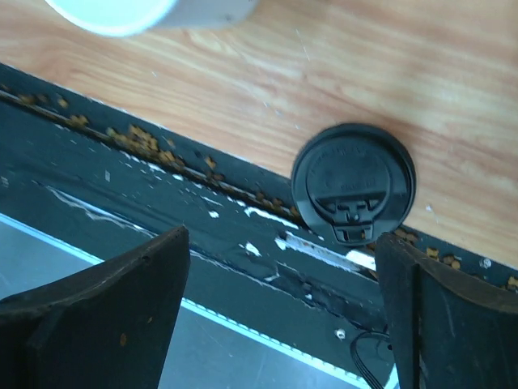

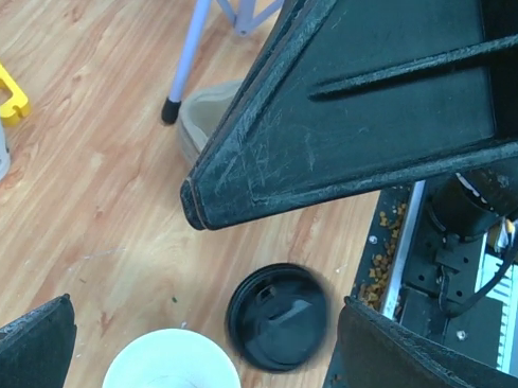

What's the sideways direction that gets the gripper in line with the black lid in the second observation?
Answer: Right.
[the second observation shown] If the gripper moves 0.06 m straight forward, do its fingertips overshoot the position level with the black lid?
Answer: No.
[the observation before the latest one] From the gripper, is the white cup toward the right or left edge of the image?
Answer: Left.
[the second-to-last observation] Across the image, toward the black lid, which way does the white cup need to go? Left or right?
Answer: Right.
